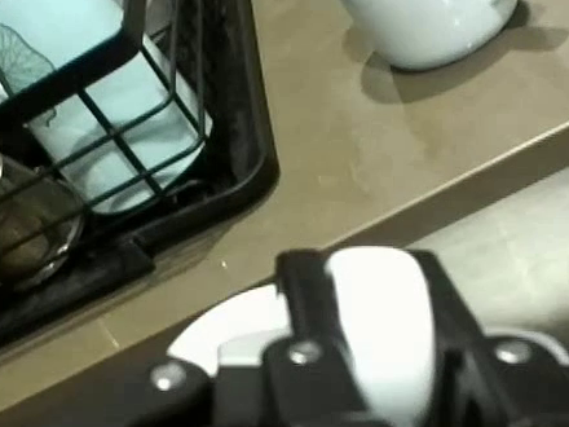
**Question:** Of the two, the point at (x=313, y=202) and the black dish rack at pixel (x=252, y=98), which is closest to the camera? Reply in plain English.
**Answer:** The point at (x=313, y=202), I think.

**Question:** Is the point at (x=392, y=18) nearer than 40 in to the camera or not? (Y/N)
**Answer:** Y

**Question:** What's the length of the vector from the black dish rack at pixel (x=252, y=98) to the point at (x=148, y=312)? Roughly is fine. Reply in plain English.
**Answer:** It comes to 6 in.

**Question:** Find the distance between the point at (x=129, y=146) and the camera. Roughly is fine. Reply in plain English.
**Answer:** Estimated at 19 in.

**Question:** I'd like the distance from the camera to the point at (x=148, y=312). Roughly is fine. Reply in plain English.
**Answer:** 19 in or so.

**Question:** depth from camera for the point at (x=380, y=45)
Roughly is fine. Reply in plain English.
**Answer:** Around 20 in.

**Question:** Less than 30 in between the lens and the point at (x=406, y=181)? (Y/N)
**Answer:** Y

